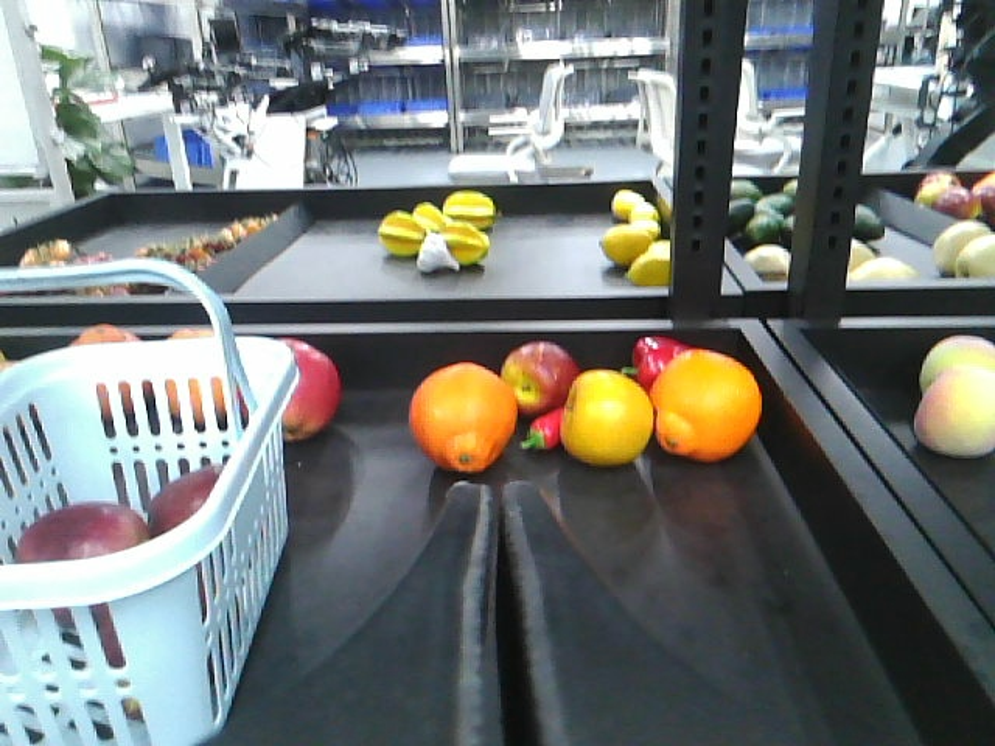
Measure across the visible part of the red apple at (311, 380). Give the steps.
Physical size ≈ 8.4 cm
Endpoints: (311, 346), (312, 435)
Size in pixels = sqrt((312 - 311)^2 + (435 - 346)^2) = 89 px
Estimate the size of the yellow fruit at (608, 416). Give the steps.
Physical size ≈ 8.3 cm
Endpoints: (602, 465), (614, 371)
Size in pixels = sqrt((614 - 602)^2 + (465 - 371)^2) = 95 px
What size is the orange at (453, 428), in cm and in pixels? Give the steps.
Physical size ≈ 9.4 cm
Endpoints: (432, 460), (491, 371)
Size in pixels = sqrt((491 - 432)^2 + (460 - 371)^2) = 107 px
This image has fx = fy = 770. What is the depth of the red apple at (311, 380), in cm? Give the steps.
Distance = focal length * physical size / size in pixels = 770 * 8.4 / 89 = 72.7 cm
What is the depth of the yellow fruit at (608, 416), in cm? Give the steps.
Distance = focal length * physical size / size in pixels = 770 * 8.3 / 95 = 67.3 cm
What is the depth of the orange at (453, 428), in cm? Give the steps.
Distance = focal length * physical size / size in pixels = 770 * 9.4 / 107 = 67.6 cm
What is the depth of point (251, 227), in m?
1.478
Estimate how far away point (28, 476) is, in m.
0.525
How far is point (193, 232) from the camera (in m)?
1.567
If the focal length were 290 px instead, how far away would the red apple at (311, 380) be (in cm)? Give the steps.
Distance = focal length * physical size / size in pixels = 290 * 8.4 / 89 = 27.4 cm
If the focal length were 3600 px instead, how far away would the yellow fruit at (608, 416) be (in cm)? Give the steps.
Distance = focal length * physical size / size in pixels = 3600 * 8.3 / 95 = 314.5 cm
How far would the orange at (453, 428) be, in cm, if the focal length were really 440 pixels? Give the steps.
Distance = focal length * physical size / size in pixels = 440 * 9.4 / 107 = 38.7 cm
